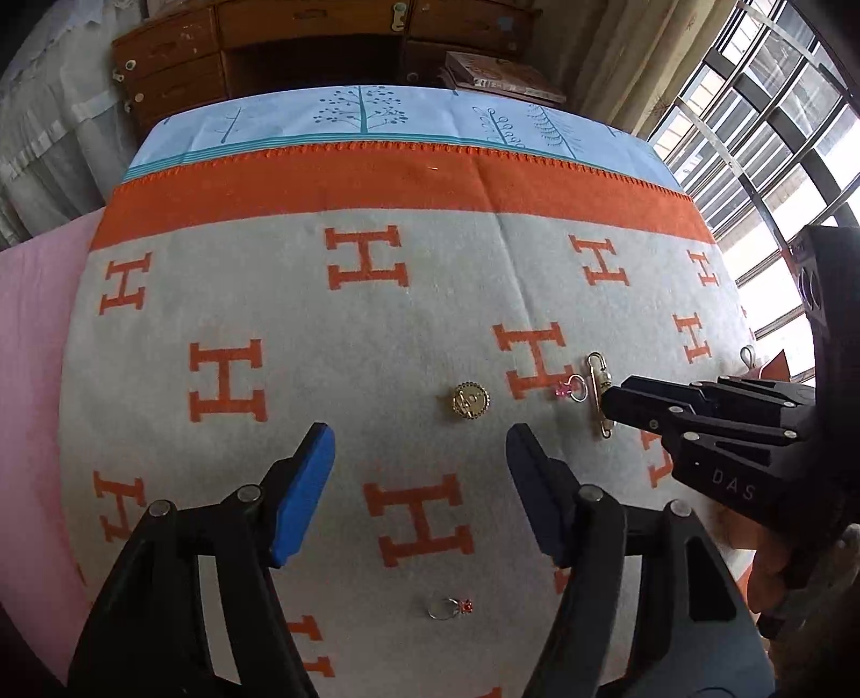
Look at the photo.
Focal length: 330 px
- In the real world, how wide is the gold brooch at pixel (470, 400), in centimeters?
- 2.1 centimeters, roughly.
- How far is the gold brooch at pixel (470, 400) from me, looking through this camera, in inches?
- Close to 6.5 inches.
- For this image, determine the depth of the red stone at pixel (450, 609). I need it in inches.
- 4.9 inches or so.
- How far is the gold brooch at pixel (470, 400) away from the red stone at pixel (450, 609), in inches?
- Just about 4.5 inches.
